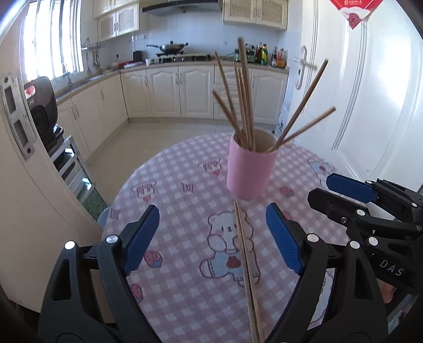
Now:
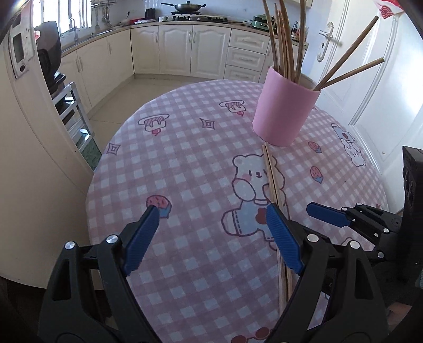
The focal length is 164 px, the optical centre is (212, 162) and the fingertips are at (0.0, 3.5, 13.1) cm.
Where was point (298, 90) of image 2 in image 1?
[254, 157]
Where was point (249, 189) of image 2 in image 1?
[221, 242]
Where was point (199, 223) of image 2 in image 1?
[183, 270]
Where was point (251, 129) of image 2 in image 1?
[225, 187]
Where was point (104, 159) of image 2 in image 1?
[109, 223]
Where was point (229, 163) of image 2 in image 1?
[205, 222]
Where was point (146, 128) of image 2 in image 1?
[138, 195]
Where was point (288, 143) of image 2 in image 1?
[258, 195]
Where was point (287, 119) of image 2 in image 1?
[251, 179]
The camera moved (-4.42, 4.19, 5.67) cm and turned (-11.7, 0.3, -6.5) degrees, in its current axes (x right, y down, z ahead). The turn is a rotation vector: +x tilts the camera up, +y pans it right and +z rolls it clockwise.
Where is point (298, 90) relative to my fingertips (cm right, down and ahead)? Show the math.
In image 1: (254, 157)
Lens distortion: too large to triangulate
Estimated depth: about 16.9 cm
Right of the camera: about 10.6 cm
Down from the camera: about -9.0 cm
Offset = (right, down, depth) - fingertips = (10.6, -9.0, 16.9) - (0.0, 3.5, 13.1) = (10.6, -12.5, 3.8) cm
Would closing now pinch that exact spot? no
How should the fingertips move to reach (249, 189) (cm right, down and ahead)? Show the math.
In image 1: (221, 242)
Lens distortion: small
Without the rotation = (221, 242) rotated by (11.7, -0.3, 6.5) degrees = (213, 204)
Parallax in x = 213 - 249 = -36 px
Pixels from centre = 213 - 212 = 1 px
Depth = (focal length * move right - pixels from centre * move ahead) / parallax = (164 * (-4.42) - 1 * 5.67) / (-36) = (-724.88 - 5.67) / (-36) = -730.55 / (-36) = 20.3 cm
Right of the camera = (x - centre x) * depth / focal length = (249 - 212) * 20.3 / 164 = 4.6 cm
Down from the camera = (y - centre y) * depth / focal length = (189 - 162) * 20.3 / 164 = 3.3 cm
Offset = (right, down, depth) - fingertips = (4.6, 3.3, 20.3) - (0.0, 3.5, 13.1) = (4.6, -0.2, 7.2) cm
Would closing now pinch that exact spot? no
